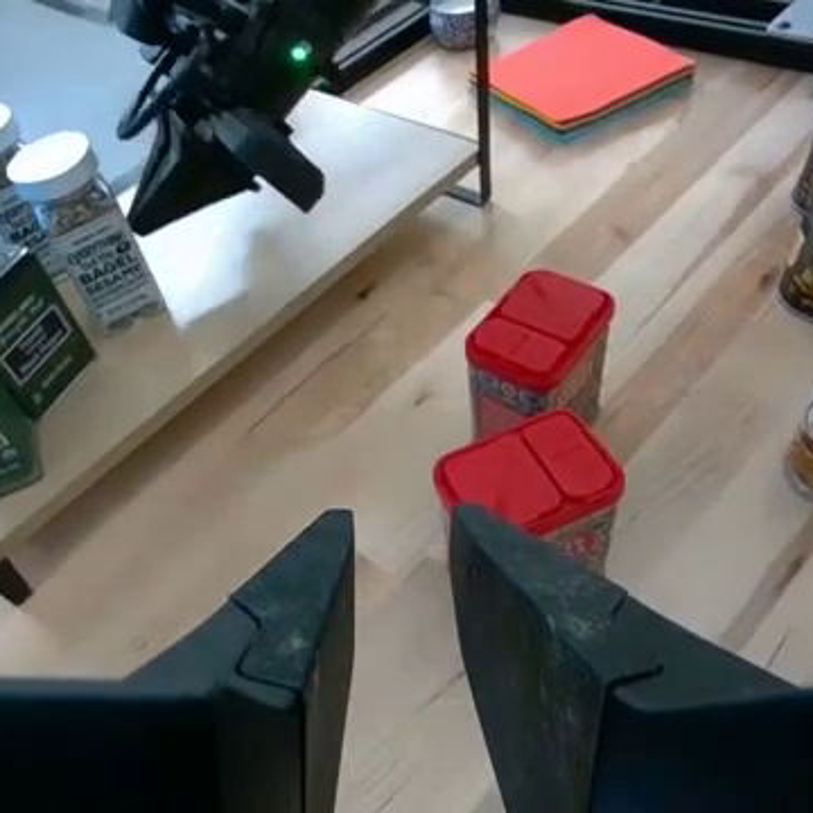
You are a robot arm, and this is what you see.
How far do I shift left or right to line up with the lid at pixel (x=549, y=317)? Reply in plain English.
Something like 9.1 centimetres right.
How far do the fingertips need to slide left or right to match up with the white-lidded jar at pixel (x=91, y=256)? Reply in plain English.
Best guess: 14.2 centimetres left.
How far ahead of your fingertips is the white-lidded jar at pixel (x=91, y=256), counting only the way the gripper faces? Reply in plain English.
Roughly 31.4 centimetres.
In this picture, how far from the camera is the lid at pixel (x=549, y=317)? Reply in plain English.
About 33.3 centimetres from the camera.
